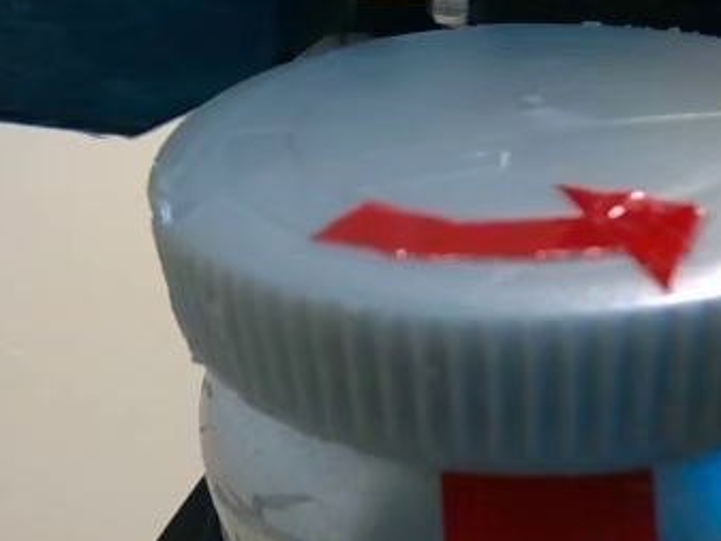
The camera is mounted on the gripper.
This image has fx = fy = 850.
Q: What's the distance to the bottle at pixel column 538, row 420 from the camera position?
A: Somewhere near 2.2 inches.
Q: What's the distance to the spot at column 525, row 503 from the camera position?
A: Somewhere near 2.4 inches.
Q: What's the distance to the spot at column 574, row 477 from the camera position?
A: Somewhere near 2.3 inches.
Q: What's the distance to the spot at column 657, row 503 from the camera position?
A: Somewhere near 2.4 inches.
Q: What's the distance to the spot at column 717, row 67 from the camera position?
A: Somewhere near 3.3 inches.
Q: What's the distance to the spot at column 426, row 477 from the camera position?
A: Somewhere near 2.4 inches.
